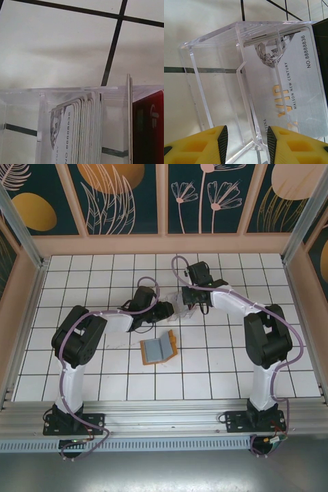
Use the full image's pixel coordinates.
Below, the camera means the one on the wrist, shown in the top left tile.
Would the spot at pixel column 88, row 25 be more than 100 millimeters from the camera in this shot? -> Yes
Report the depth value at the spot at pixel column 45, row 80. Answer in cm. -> 20.1 centimeters
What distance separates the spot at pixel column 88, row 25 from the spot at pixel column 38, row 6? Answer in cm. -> 4.5 centimeters
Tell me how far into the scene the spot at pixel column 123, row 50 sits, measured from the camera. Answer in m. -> 0.191 meters
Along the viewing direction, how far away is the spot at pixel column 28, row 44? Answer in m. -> 0.211 meters
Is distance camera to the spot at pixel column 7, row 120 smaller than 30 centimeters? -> Yes
